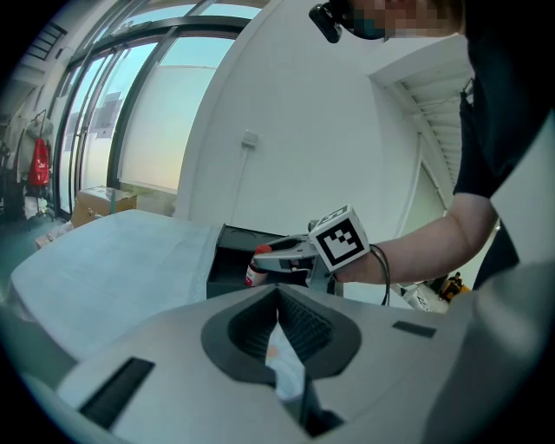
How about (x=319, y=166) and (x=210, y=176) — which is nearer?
(x=210, y=176)

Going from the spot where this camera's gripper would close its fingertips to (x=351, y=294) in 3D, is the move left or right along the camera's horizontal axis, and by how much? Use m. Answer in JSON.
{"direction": "right", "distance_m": 0.217}

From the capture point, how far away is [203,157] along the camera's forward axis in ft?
2.271

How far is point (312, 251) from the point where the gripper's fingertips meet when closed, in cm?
9.9

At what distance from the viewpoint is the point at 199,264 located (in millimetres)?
313

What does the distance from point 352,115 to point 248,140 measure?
0.871m

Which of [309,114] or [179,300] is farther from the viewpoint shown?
[309,114]

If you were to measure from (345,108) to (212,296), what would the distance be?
4.448 feet

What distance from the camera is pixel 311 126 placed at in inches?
30.63

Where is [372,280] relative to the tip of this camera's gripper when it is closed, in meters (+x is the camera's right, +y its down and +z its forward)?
(0.159, 0.052, 0.082)

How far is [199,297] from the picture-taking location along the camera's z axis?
0.727 feet

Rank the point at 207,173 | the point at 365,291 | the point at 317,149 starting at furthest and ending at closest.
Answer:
the point at 317,149
the point at 207,173
the point at 365,291

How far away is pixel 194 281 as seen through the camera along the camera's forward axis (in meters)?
0.254

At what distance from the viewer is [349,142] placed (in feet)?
2.845

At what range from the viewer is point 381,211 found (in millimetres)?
1152

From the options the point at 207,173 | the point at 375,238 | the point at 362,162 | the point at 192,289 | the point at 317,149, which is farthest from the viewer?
the point at 375,238

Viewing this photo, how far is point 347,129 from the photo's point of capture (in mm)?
834

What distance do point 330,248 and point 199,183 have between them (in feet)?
2.757

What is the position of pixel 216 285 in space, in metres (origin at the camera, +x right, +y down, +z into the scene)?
(-0.109, 0.113, 0.204)

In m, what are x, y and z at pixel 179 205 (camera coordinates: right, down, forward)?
(-0.628, -0.106, 0.718)

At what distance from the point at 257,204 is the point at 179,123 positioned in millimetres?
1050

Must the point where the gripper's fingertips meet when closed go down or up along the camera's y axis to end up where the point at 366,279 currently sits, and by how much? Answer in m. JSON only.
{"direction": "down", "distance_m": 0.049}

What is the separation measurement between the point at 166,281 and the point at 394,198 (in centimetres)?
183.6

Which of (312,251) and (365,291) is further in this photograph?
(365,291)

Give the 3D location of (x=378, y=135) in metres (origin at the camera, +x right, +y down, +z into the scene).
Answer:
(0.930, -0.801, 0.909)

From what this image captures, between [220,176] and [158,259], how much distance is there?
2.044 feet

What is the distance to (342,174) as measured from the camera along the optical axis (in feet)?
3.053
